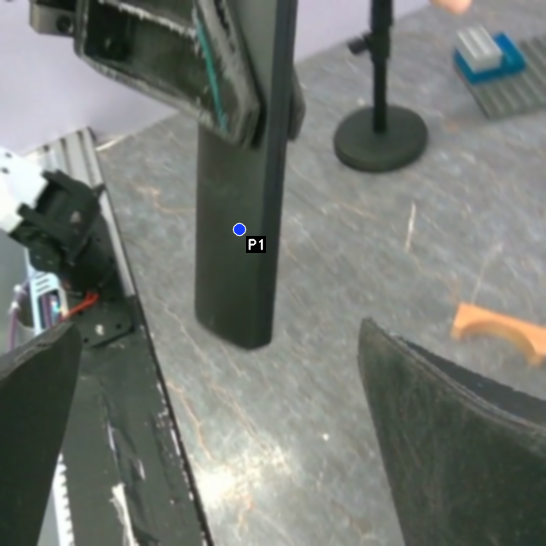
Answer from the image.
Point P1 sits 0.04 m from the gripper's fingertips.
